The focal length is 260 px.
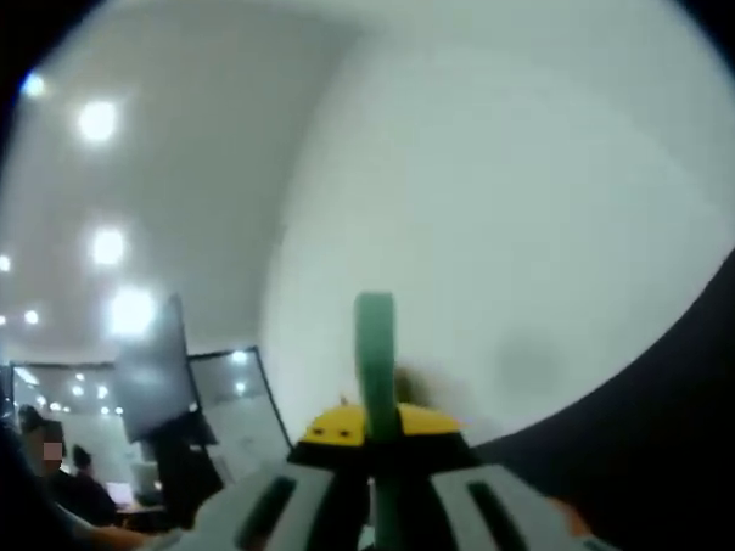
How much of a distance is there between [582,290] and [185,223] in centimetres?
195.1

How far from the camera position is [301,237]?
136.7cm

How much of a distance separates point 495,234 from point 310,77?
53.92 inches

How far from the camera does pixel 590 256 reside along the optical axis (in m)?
0.328

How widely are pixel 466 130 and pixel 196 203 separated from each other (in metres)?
1.575

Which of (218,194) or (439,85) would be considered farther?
(218,194)

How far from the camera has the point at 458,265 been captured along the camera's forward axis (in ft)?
1.912

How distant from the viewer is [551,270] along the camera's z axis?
1.301 feet

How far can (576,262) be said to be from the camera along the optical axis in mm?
353

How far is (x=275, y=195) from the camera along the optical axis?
63.61 inches

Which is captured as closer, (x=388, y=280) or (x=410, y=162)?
(x=410, y=162)

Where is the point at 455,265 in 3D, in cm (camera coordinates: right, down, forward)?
(21.1, -2.4, 58.7)

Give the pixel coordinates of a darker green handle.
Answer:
(376, 366)

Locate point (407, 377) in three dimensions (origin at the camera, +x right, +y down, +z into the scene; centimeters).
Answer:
(12.0, 31.9, 74.6)

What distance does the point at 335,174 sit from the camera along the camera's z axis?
1.037 meters

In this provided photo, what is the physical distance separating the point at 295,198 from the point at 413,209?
0.973 meters

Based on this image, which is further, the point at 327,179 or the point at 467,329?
the point at 327,179

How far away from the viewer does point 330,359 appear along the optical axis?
1159 millimetres
